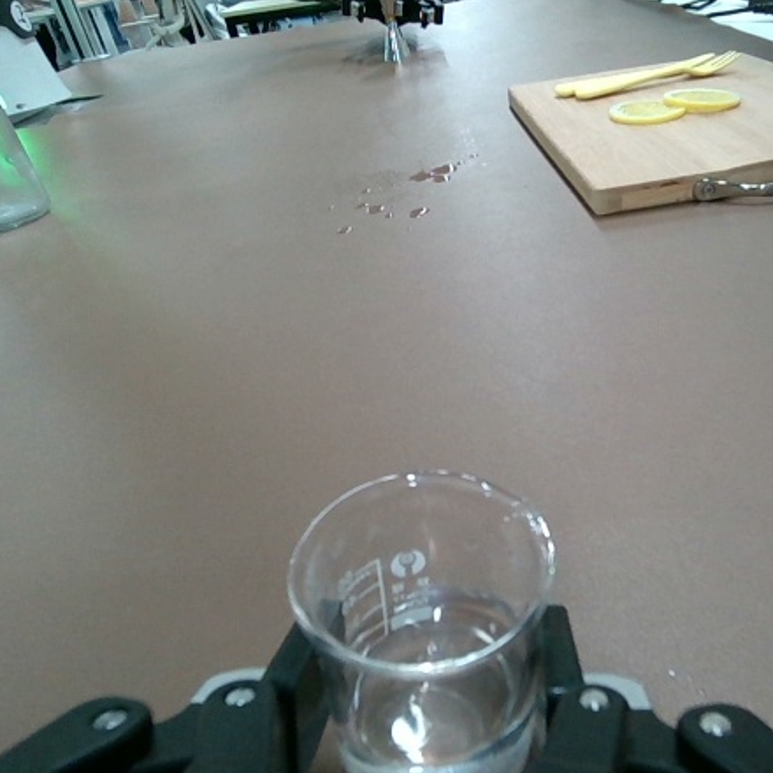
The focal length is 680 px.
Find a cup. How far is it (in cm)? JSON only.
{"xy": [422, 575], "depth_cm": 16.7}
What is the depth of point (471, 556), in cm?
16.5
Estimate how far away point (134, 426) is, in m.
0.281
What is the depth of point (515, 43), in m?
0.985
